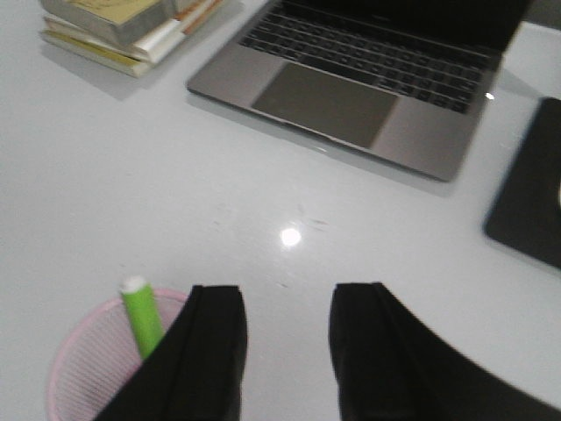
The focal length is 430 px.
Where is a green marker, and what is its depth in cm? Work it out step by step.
Pixel: (137, 293)
Edges: (129, 320), (157, 311)
Apparent span = √((157 − 129)² + (320 − 311)²) = 29 px
Physical span ≈ 1.6 cm
Depth = focal length × physical span / apparent span = 430 × 1.6 / 29 = 23.7 cm
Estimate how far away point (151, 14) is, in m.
0.471
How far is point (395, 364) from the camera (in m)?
0.082
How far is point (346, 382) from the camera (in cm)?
8.0
